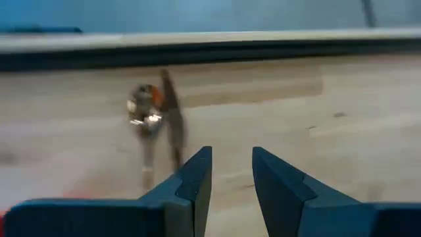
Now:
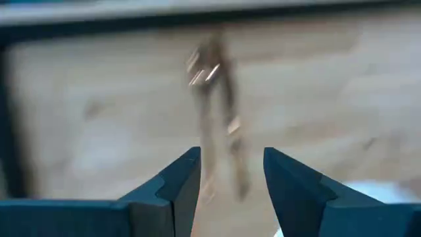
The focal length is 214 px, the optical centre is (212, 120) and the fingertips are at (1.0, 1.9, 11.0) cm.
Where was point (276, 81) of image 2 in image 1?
[231, 124]
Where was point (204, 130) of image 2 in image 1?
[147, 182]
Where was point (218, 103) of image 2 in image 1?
[164, 147]
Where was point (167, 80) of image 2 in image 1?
[108, 123]
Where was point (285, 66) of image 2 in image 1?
[241, 108]
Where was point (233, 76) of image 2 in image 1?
[182, 117]
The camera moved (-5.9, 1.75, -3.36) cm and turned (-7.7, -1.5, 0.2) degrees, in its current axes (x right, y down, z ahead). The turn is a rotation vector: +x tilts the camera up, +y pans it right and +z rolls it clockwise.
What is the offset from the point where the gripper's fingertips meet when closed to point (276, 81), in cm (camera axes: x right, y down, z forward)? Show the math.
Match in image 1: (231, 124)
Lens distortion: small
Corrected for the turn = (231, 124) rotated by (7.7, 1.5, -0.2) degrees = (237, 95)
Parallax in x = 237 - 276 = -39 px
Pixels from centre = 237 - 212 = 25 px
Depth = (focal length · move right - pixels from centre · move ahead) / parallax = (214 · (-5.9) - 25 · (-3.36)) / (-39) = (-1262.6 - (-84)) / (-39) = -1178.6 / (-39) = 30.2 cm
Right of the camera ≈ 9.2 cm
Down from the camera ≈ -5.6 cm
Offset = (right, down, depth) - fingertips = (9.2, -5.6, 30.2) - (1.0, 1.9, 11.0) = (8.2, -7.5, 19.2) cm
Would closing now pinch that exact spot? no
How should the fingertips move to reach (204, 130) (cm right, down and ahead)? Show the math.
Match in image 1: (147, 182)
Lens distortion: small
Corrected for the turn = (147, 182) rotated by (7.7, 1.5, -0.2) degrees = (155, 152)
Parallax in x = 155 - 204 = -49 px
Pixels from centre = 155 - 212 = -57 px
Depth = (focal length · move right - pixels from centre · move ahead) / parallax = (214 · (-5.9) - (-57) · (-3.36)) / (-49) = (-1262.6 - 191.52) / (-49) = -1454.12 / (-49) = 29.7 cm
Right of the camera = (x - centre x) · depth / focal length = (204 - 212) · 29.7 / 214 = -1.1 cm
Down from the camera = (y - centre y) · depth / focal length = (130 - 120) · 29.7 / 214 = 1.4 cm
Offset = (right, down, depth) - fingertips = (-1.1, 1.4, 29.7) - (1.0, 1.9, 11.0) = (-2.1, -0.5, 18.7) cm
Would closing now pinch that exact spot? no
